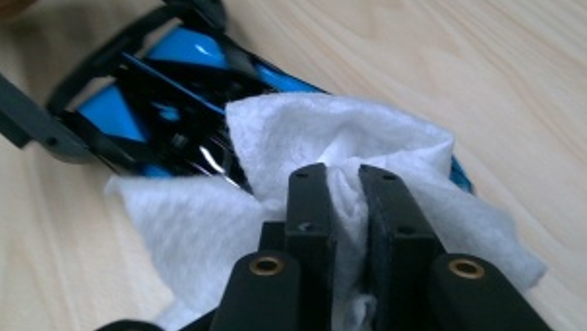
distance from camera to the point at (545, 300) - 11.6 centimetres
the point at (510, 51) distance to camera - 16.8 centimetres
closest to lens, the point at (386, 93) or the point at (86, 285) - the point at (86, 285)
